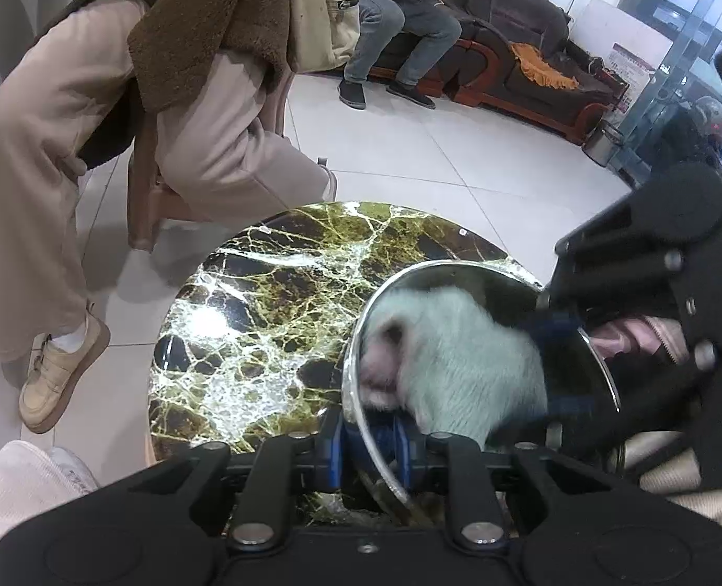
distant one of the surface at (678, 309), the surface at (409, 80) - the surface at (409, 80)
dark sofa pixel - (542, 78)
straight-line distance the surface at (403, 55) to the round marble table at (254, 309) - 1702 mm
